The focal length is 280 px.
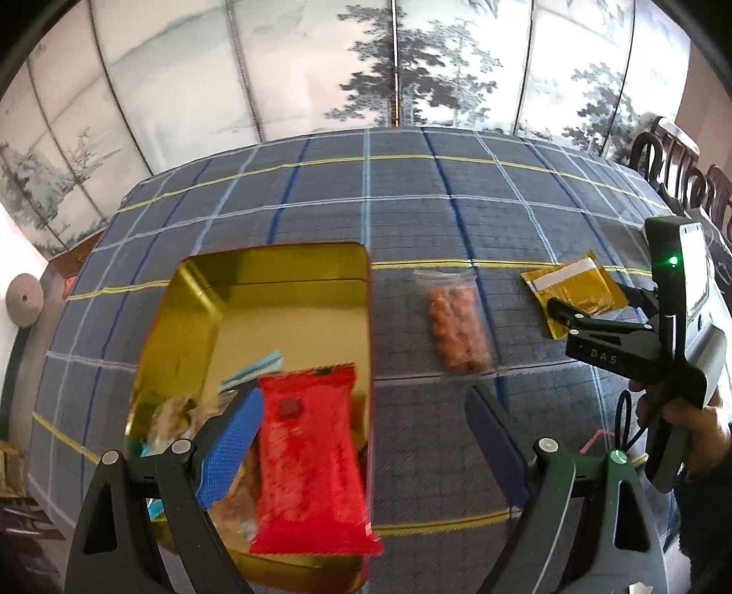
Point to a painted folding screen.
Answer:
(366, 60)

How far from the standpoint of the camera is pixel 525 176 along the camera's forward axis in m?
0.343

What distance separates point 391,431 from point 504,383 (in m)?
0.092

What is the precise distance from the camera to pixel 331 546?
92mm

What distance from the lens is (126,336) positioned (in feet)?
0.764

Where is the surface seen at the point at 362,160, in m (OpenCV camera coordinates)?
(-0.003, -0.220, 0.371)

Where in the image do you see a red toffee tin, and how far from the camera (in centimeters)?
[197, 292], 23.9 centimeters

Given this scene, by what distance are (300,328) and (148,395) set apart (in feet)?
0.463

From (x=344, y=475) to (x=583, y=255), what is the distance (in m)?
0.334

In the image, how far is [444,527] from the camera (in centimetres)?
14.0

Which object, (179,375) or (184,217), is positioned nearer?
(179,375)

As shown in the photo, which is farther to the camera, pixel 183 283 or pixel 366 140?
pixel 366 140

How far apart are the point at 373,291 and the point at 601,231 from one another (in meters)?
0.335

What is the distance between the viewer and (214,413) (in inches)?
5.79

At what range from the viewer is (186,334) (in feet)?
0.732

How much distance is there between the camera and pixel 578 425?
0.534 feet

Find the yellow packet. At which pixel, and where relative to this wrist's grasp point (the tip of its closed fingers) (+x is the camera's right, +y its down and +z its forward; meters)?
[571, 292], offset (0.195, -0.052, 0.083)

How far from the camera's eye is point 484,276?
0.244 m

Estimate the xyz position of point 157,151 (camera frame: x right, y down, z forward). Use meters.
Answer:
(-0.802, -0.617, 0.733)

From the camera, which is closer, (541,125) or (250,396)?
(250,396)

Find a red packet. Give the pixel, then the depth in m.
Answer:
(311, 452), 0.125 m
